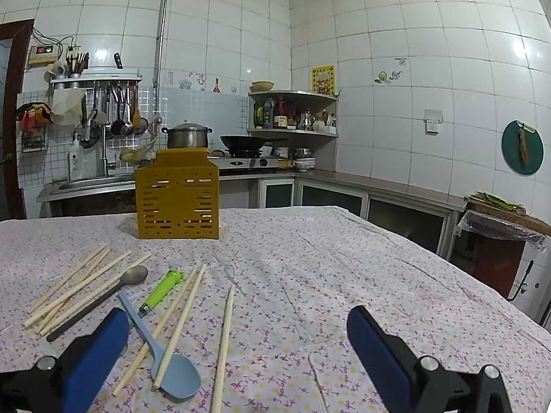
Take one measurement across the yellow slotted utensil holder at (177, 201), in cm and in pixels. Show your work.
Physical size ≈ 15.1 cm
Edges: (135, 194), (218, 193)
Size in the image = √((218 - 135)² + (194 - 193)²) = 83 px
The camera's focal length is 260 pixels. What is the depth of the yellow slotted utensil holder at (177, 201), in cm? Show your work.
Depth = focal length × physical size / size in the image = 260 × 15.1 / 83 = 47.3 cm
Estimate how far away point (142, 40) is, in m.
1.37
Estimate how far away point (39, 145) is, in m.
1.08
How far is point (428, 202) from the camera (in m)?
1.04
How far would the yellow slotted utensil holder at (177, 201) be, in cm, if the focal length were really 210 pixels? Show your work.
Depth = focal length × physical size / size in the image = 210 × 15.1 / 83 = 38.2 cm
